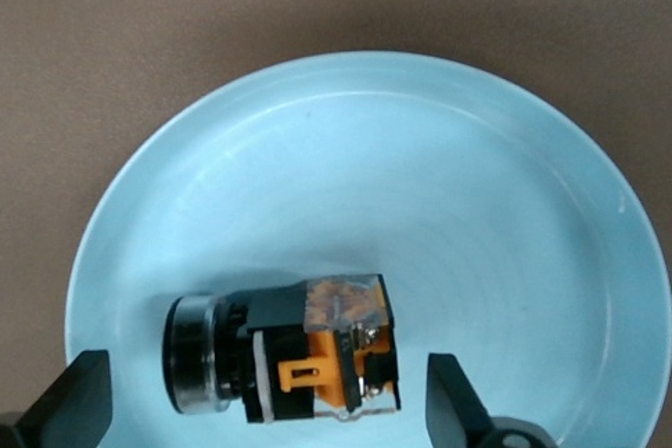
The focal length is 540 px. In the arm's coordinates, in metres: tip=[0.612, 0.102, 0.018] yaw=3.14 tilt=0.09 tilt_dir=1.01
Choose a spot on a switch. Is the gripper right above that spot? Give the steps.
Switch: pixel (298, 347)
Going straight down, the gripper lands at: (268, 382)
Offset right in the picture ≈ 0.010 m
Offset up in the picture ≈ 0.018 m
Picture right, in the arm's axes = (cos(yaw), sin(yaw)) = (cos(3.14), sin(3.14)) = (-1.000, 0.002)
Picture up, in the arm's axes = (-sin(yaw), cos(yaw)) = (-0.002, -1.000)
Move = offset right × picture right + offset up × picture up = 0.010 × (-1.000, 0.002) + 0.018 × (-0.002, -1.000) = (-0.010, -0.018) m
Goal = tip + move = (0.612, 0.102) + (-0.010, -0.018) = (0.602, 0.084) m
Distance to move = √((-0.010)² + (-0.018)²) = 0.021 m
Lined up (within 0.02 m)? 0.021 ≥ 0.02, so no
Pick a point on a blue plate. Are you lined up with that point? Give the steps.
Blue plate: pixel (410, 160)
Going straight down, the gripper lands at: (268, 382)
Offset right in the picture ≈ 0.045 m
Offset up in the picture ≈ 0.066 m
Picture right, in the arm's axes = (cos(yaw), sin(yaw)) = (cos(3.14), sin(3.14)) = (-1.000, 0.002)
Picture up, in the arm's axes = (-sin(yaw), cos(yaw)) = (-0.002, -1.000)
Move = offset right × picture right + offset up × picture up = 0.045 × (-1.000, 0.002) + 0.066 × (-0.002, -1.000) = (-0.045, -0.066) m
Goal = tip + move = (0.612, 0.102) + (-0.045, -0.066) = (0.567, 0.036) m
Distance to move = √((-0.045)² + (-0.066)²) = 0.080 m
Lined up (within 0.02 m)? 0.080 ≥ 0.02, so no
